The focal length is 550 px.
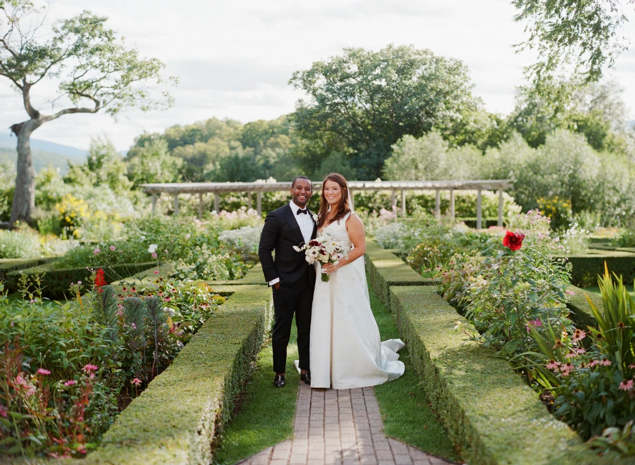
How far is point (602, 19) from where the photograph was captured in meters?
9.78

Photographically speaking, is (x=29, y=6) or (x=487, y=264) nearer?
(x=487, y=264)

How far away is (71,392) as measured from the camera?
133 inches

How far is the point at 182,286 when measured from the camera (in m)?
5.63

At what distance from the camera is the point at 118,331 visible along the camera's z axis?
172 inches

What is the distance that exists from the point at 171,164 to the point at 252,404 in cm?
4303

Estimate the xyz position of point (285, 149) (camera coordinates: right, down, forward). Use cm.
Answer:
(-303, -797, 5212)

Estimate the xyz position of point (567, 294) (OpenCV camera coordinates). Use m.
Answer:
(2.20, 0.55, 4.80)

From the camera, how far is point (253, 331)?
4.91 meters

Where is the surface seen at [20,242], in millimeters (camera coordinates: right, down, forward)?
(-7080, 228, 12992)

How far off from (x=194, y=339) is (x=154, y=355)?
1.24 ft

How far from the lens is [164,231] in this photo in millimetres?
10047

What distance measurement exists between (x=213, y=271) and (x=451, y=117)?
33.5m

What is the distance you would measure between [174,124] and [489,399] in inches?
2599

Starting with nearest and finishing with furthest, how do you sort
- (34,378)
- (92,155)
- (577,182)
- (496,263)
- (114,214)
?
(34,378) < (496,263) < (114,214) < (577,182) < (92,155)

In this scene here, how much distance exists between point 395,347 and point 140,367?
2639 millimetres

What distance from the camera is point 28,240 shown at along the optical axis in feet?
44.0

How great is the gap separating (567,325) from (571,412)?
3.19ft

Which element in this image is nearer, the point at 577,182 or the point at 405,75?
the point at 577,182

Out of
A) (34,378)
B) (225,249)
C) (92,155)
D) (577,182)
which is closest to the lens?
(34,378)

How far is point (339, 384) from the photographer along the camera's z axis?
4.68 m

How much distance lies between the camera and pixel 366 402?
4.36 meters

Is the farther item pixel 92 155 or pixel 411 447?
pixel 92 155
